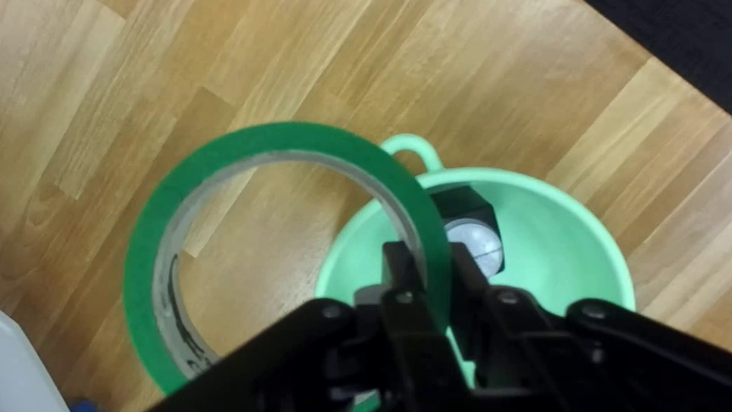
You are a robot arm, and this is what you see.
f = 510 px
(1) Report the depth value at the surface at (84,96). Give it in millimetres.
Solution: 299 mm
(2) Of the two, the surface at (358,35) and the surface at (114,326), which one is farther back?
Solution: The surface at (114,326)
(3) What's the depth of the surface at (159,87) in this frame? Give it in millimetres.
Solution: 297 mm
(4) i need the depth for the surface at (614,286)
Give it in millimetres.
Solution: 269 mm
